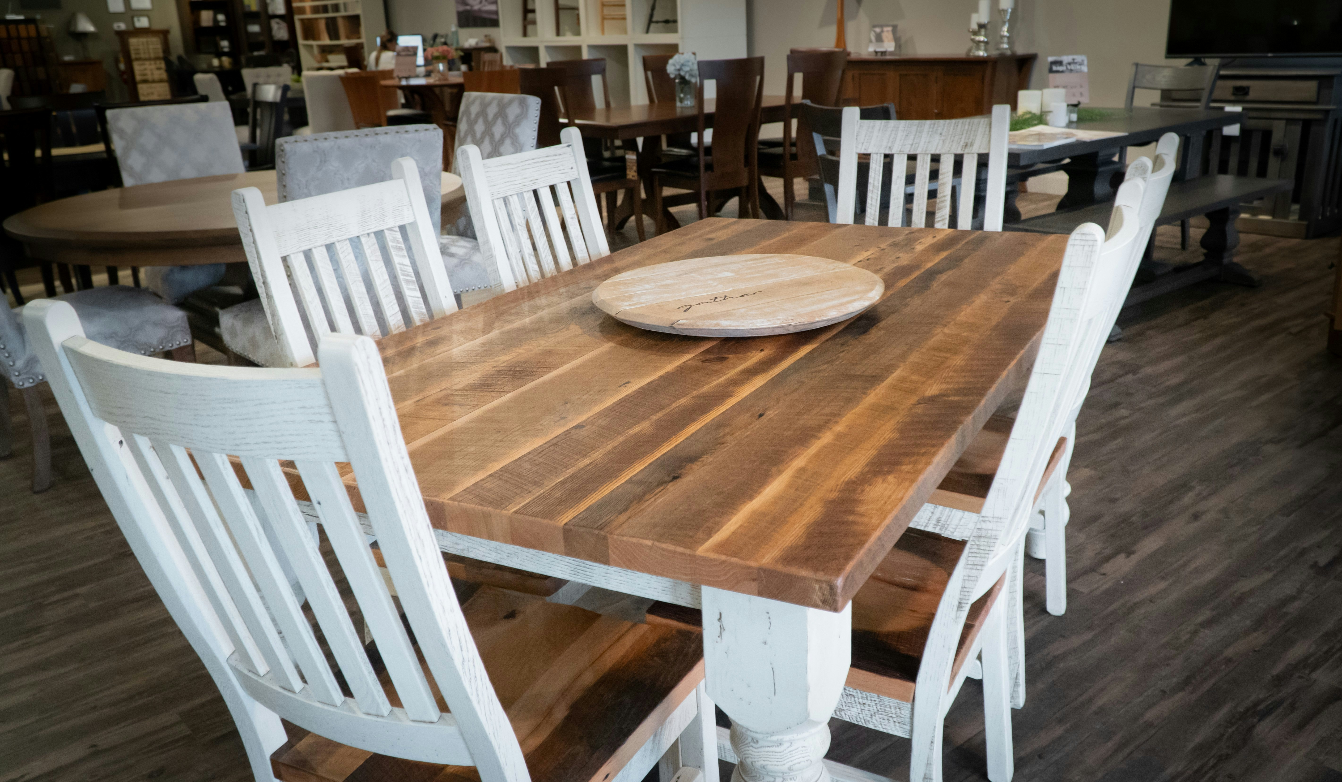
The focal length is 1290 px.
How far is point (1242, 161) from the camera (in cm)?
583.6
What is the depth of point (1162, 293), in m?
4.732
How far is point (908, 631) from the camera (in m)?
1.836
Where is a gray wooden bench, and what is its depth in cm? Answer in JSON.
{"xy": [1178, 209], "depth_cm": 446.5}
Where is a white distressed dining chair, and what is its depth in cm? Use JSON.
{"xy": [1058, 484], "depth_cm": 244.6}
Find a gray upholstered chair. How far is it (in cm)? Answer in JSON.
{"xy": [334, 176], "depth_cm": 332.6}
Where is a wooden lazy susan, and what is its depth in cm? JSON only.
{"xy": [740, 296], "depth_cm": 222.9}
